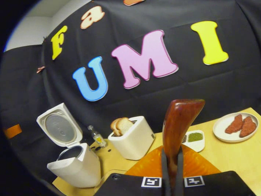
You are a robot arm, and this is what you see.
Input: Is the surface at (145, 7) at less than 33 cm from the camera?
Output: No.
